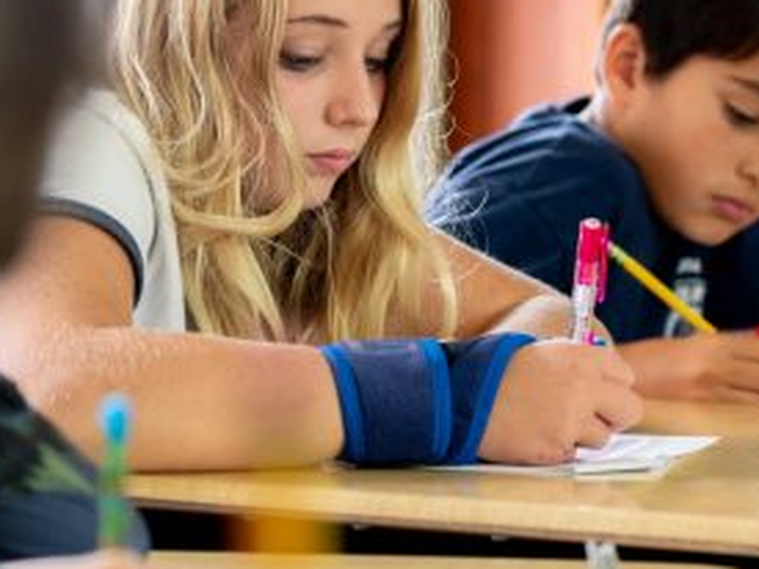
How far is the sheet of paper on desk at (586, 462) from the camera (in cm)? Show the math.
Opposite edges: (442, 469), (716, 438)
Actual size ≈ 18.9 cm
Size in pixels = sqrt((716 - 442)^2 + (469 - 438)^2) = 276 px
Focal length ≈ 2490 px
Depth = focal length * actual size / size in pixels = 2490 * 18.9 / 276 = 170.5 cm
